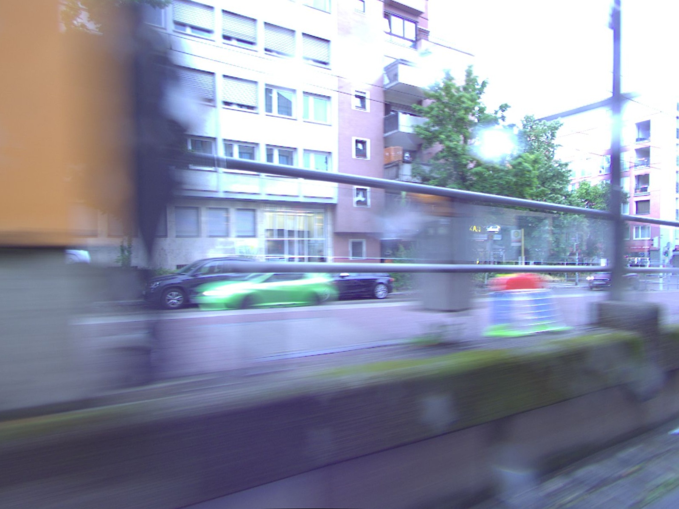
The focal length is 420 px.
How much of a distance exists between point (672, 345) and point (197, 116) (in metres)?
4.11

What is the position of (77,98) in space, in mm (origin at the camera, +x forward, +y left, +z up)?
(1382, 898, 512)

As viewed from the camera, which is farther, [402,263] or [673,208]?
[673,208]

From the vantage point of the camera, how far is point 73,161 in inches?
49.8

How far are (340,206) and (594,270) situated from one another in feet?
70.1

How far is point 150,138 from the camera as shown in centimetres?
156

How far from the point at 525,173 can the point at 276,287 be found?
1526cm

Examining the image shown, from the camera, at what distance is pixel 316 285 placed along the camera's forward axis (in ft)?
41.9

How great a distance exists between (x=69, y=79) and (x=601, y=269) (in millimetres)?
3840

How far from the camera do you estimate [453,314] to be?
2576 millimetres

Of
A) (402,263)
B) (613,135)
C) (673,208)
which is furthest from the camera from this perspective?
(673,208)

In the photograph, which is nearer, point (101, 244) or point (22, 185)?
point (22, 185)

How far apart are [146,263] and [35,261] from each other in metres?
0.42

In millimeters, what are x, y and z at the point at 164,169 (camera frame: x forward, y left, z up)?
(1627, 698, 323)

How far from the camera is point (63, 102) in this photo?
127cm

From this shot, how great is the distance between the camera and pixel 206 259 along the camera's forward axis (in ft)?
5.50

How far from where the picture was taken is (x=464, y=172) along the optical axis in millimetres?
24687

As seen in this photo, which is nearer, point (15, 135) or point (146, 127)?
point (15, 135)

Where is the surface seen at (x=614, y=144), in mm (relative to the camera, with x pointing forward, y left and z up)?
(3470, -2180, 838)

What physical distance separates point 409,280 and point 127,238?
1.60 meters

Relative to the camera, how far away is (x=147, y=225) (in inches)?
56.4

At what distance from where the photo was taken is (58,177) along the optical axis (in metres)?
1.36

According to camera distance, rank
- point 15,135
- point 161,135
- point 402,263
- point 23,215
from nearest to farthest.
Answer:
point 15,135 → point 23,215 → point 161,135 → point 402,263
